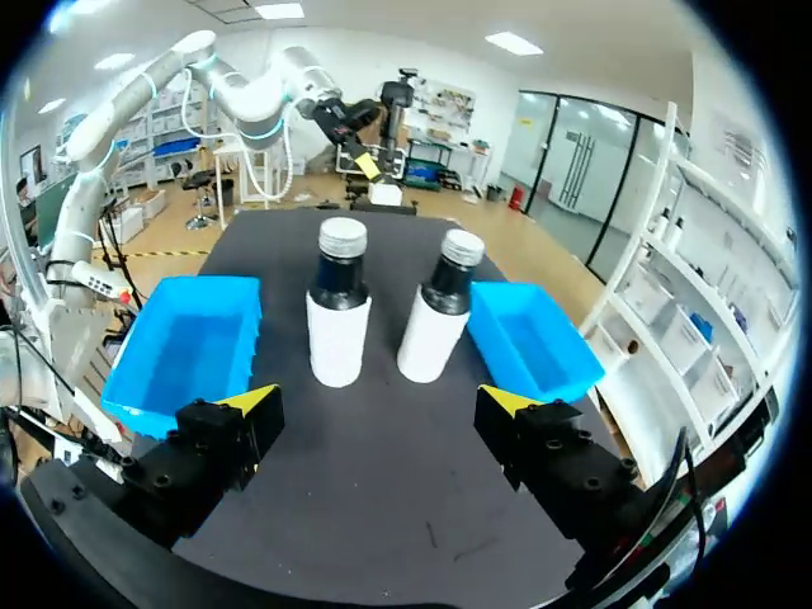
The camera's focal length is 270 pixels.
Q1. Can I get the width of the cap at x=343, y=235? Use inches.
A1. I'd say 1.5in.

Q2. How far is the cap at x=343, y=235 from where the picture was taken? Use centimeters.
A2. Its depth is about 20.9cm.

